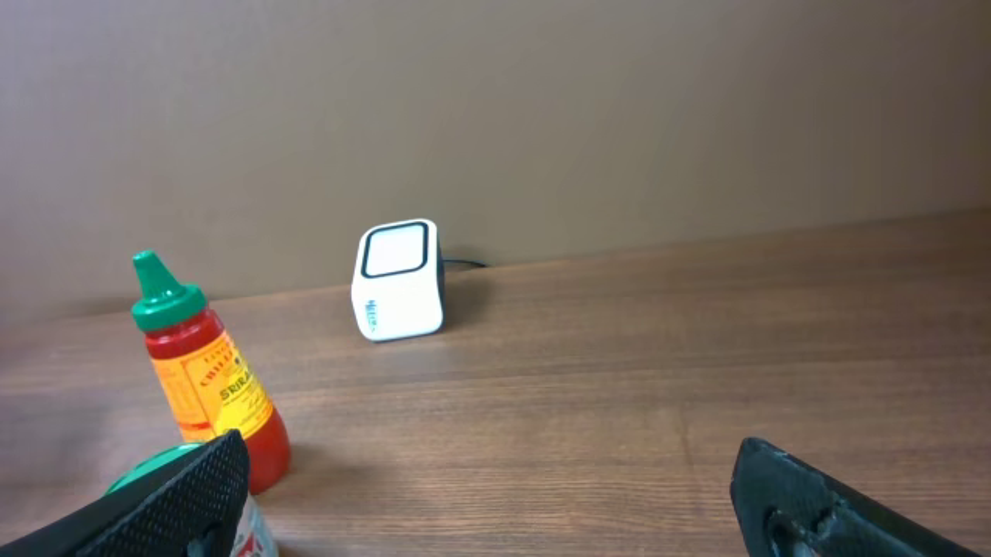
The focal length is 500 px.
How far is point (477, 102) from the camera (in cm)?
56.1
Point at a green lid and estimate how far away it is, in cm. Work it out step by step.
Location: (174, 300)
Endpoints: (142, 252), (176, 322)
Size in the image = √((176 - 142)² + (322 - 252)²) = 78 px
True size ≈ 4.5 cm
Depth = focal length · true size / size in the image = 500 · 4.5 / 78 = 28.8 cm
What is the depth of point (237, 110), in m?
0.59
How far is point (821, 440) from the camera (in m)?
0.31
